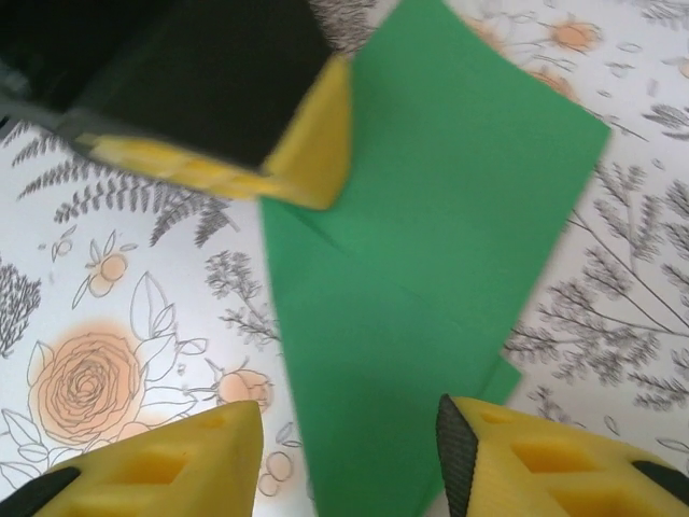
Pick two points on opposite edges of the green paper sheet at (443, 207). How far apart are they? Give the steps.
Real size ~ 16.2 cm
Opposite edges: (302, 429), (527, 76)
Apparent size = sqrt((527 - 302)**2 + (429 - 76)**2) = 419 px
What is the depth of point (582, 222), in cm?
15.3
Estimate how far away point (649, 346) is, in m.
0.137
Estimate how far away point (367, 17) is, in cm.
19.5
